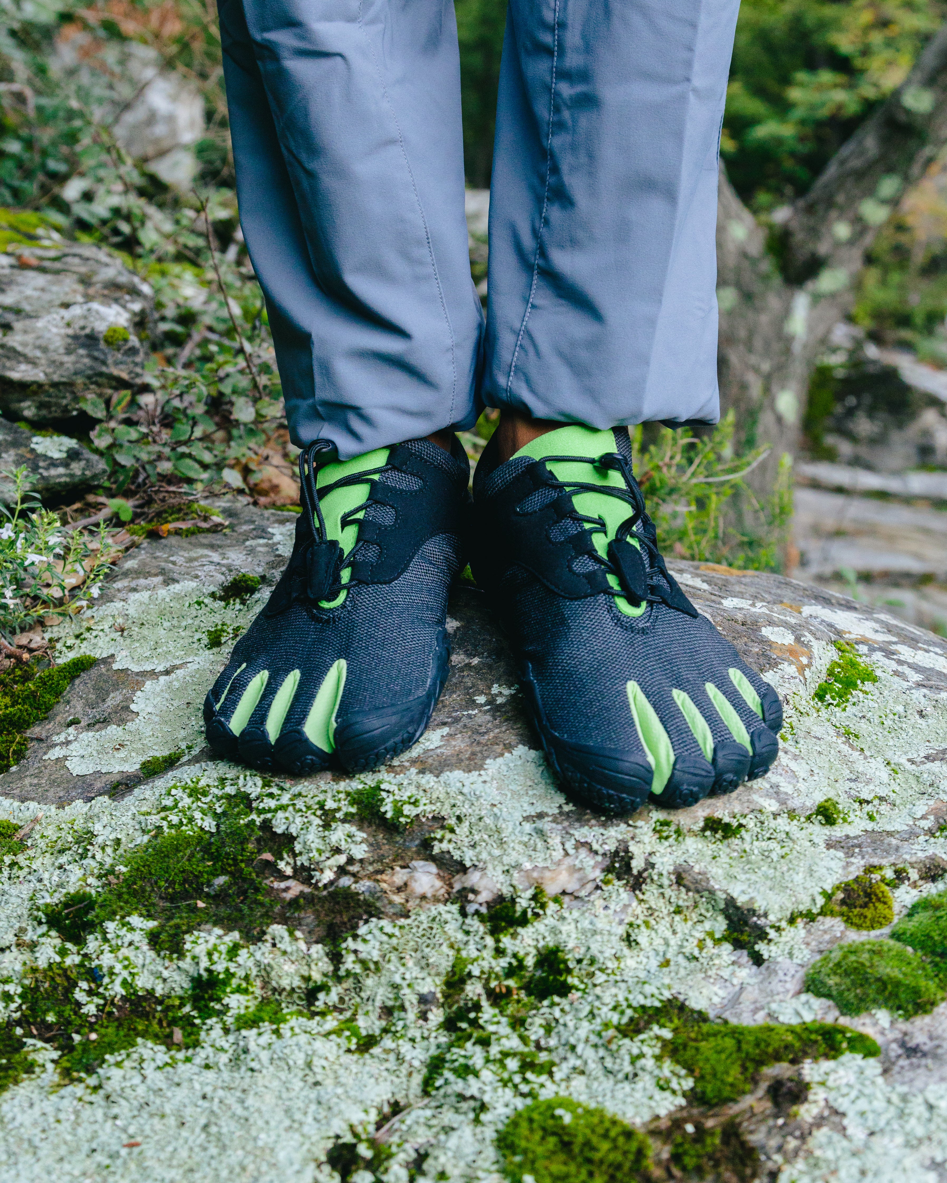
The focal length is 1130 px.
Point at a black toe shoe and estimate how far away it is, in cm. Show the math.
Location: (610, 632)
Edge pixels: (493, 447), (699, 798)
Apparent size = sqrt((699 - 493)^2 + (798 - 447)^2) = 407 px
True size ≈ 18.1 cm
Depth = focal length * true size / apparent size = 1130 * 18.1 / 407 = 50.3 cm
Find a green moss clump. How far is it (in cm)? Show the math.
Location: (741, 1047)
Edge pixels: (618, 1028), (878, 1052)
Apparent size = sqrt((878 - 618)^2 + (1052 - 1028)^2) = 261 px
True size ≈ 9.2 cm
Depth = focal length * true size / apparent size = 1130 * 9.2 / 261 = 39.8 cm
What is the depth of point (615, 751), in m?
0.453
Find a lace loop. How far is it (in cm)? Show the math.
Location: (634, 524)
Edge pixels: (581, 455), (688, 615)
Apparent size = sqrt((688 - 581)^2 + (615 - 455)^2) = 192 px
True size ≈ 9.0 cm
Depth = focal length * true size / apparent size = 1130 * 9.0 / 192 = 53.0 cm
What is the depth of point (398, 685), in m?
0.487
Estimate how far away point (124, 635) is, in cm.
61.2
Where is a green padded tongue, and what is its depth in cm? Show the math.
Location: (587, 476)
Edge pixels: (564, 428), (642, 611)
Apparent size = sqrt((642 - 564)^2 + (611 - 428)^2) = 199 px
True size ≈ 9.5 cm
Depth = focal length * true size / apparent size = 1130 * 9.5 / 199 = 53.9 cm
